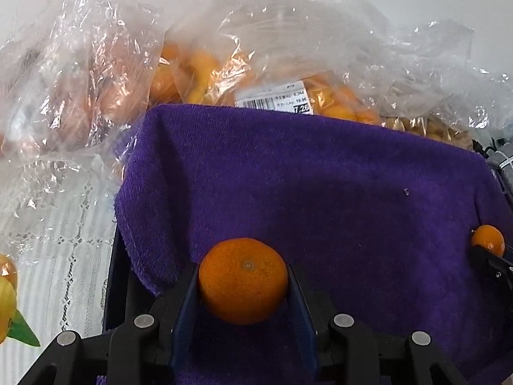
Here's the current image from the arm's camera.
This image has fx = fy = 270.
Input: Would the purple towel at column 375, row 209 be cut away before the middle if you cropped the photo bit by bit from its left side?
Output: no
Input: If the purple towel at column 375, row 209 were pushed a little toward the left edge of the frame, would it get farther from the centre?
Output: no
